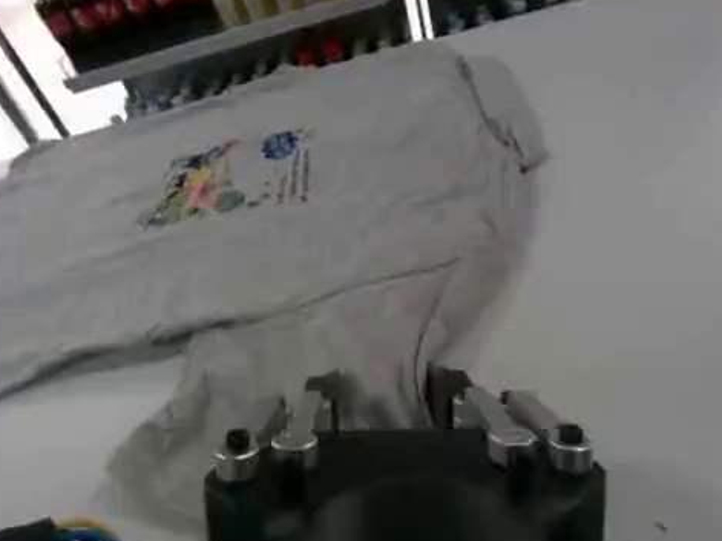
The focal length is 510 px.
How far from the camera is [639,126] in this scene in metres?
0.34

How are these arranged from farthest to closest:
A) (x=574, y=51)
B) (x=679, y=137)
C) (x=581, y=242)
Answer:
(x=574, y=51) > (x=679, y=137) > (x=581, y=242)

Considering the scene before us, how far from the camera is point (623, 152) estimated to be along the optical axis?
32.3 centimetres

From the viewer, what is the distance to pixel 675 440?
0.19 meters

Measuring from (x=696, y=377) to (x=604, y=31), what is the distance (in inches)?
14.38

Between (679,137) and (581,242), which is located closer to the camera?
(581,242)

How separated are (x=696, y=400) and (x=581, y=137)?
208 millimetres

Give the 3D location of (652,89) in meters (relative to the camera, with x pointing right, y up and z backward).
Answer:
(0.214, 0.132, -0.366)

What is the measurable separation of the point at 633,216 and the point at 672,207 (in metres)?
0.02

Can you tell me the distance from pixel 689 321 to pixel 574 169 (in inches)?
5.27

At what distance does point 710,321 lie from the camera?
221mm

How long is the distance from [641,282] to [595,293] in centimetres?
2.3

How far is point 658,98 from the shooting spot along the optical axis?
354mm

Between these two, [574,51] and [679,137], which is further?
[574,51]

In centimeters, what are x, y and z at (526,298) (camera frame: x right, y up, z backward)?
(8.6, -1.4, -26.0)

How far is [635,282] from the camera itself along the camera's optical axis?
24.7cm

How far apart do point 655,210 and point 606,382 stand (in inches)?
4.70

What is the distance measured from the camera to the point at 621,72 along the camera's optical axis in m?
0.39

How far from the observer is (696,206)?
273 millimetres

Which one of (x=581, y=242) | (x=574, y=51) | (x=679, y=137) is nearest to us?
(x=581, y=242)

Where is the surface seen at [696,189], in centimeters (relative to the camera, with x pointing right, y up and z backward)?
(19.1, 4.6, -28.1)

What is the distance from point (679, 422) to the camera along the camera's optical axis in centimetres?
19.3
